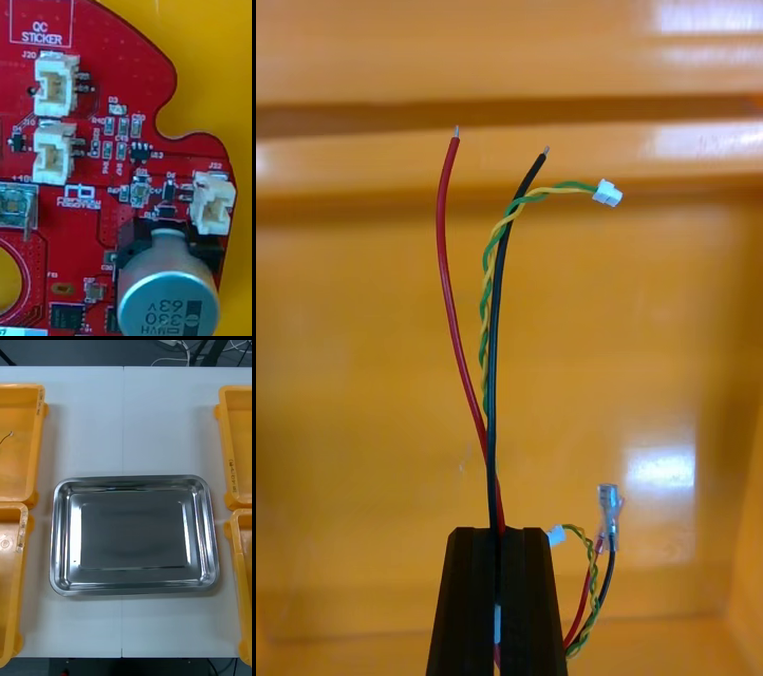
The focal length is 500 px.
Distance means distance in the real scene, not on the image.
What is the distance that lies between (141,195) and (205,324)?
0.078ft

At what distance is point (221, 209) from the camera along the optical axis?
0.260ft

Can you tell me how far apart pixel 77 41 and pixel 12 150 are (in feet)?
0.07

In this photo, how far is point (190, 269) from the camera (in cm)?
7.4

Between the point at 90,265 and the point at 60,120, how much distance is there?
28 mm

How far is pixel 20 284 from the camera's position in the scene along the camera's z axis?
9.6cm

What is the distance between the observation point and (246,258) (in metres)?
0.10

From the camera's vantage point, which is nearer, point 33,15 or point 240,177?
point 33,15

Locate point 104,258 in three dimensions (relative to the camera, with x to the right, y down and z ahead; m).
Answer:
(-0.004, 0.016, 0.089)

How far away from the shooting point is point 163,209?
0.283ft

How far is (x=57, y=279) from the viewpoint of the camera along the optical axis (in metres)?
0.09

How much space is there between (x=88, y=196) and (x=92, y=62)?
0.074 ft

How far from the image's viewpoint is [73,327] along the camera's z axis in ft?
0.31

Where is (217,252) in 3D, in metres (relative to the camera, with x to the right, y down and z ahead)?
(0.015, 0.014, 0.079)

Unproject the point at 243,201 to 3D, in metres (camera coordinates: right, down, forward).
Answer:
(0.023, 0.007, 0.098)

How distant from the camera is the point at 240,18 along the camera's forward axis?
0.09m

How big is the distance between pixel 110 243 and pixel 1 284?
0.02 m

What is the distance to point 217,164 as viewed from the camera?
3.31 inches
